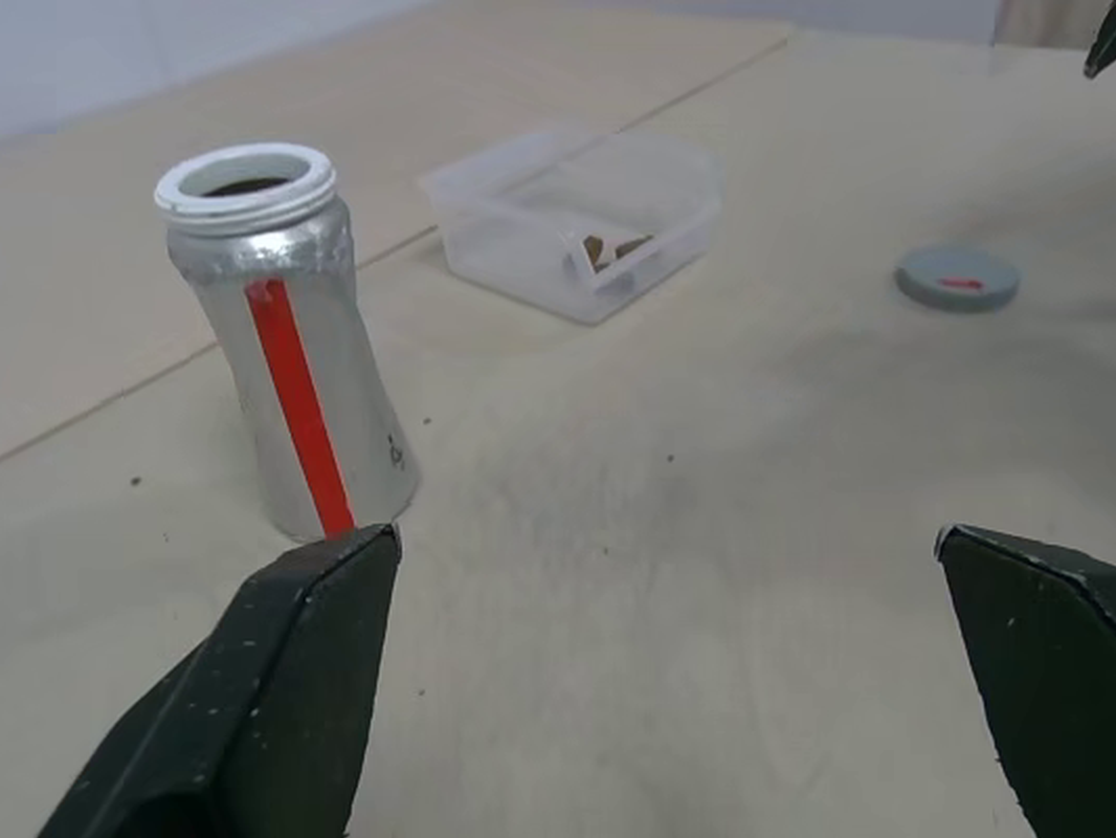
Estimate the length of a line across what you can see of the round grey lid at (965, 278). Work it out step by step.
True size ≈ 5.4 cm
Edge pixels: (895, 278), (1020, 278)
Size in pixels = 1020 - 895 = 125 px
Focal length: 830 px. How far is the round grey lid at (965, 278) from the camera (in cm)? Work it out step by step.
Distance = focal length · true size / size in pixels = 830 · 5.4 / 125 = 35.9 cm
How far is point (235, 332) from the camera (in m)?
0.222
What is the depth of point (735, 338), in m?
0.346
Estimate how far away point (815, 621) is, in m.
0.238
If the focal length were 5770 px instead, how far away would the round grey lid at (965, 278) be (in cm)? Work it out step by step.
Distance = focal length · true size / size in pixels = 5770 · 5.4 / 125 = 249.3 cm
